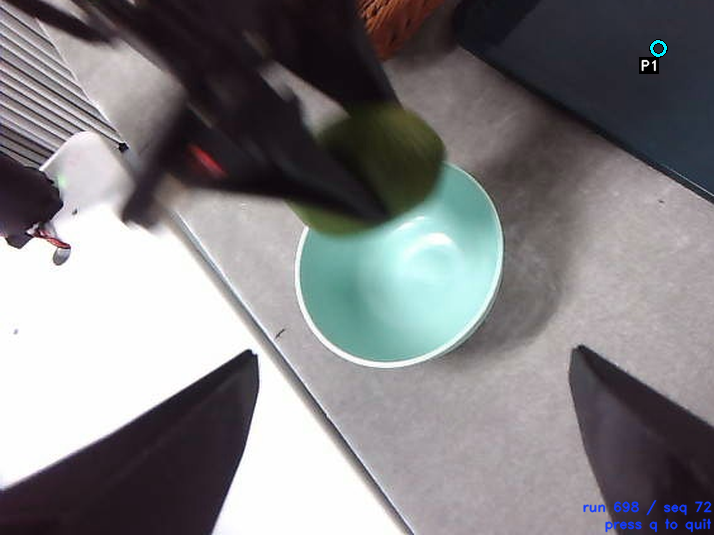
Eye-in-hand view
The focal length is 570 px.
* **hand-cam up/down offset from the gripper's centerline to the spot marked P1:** Up 4.8 centimetres.
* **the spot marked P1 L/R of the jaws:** Right.
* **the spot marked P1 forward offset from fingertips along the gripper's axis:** 26.4 centimetres.
